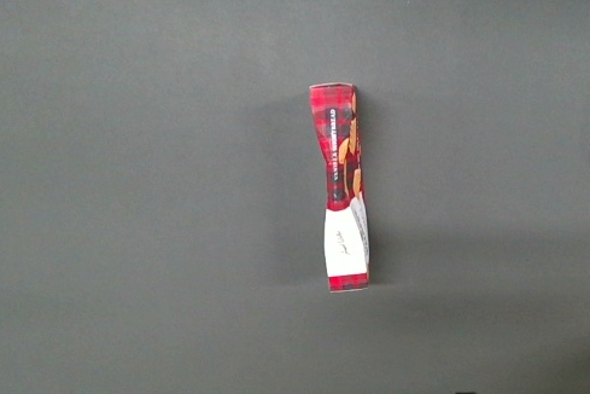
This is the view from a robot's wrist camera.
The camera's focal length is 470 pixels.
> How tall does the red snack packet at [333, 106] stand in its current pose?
10.7 centimetres
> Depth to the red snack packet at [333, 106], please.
44.1 centimetres
